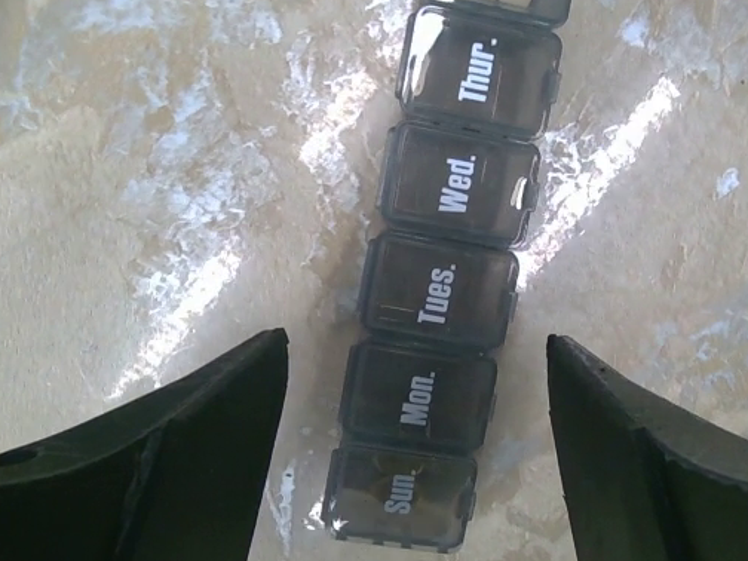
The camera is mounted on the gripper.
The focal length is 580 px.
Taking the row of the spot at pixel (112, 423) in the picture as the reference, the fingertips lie above it.
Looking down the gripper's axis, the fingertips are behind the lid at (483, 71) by 5.0 centimeters.
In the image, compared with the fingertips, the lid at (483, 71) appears higher.
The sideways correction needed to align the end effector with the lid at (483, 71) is 1.7 centimeters right.
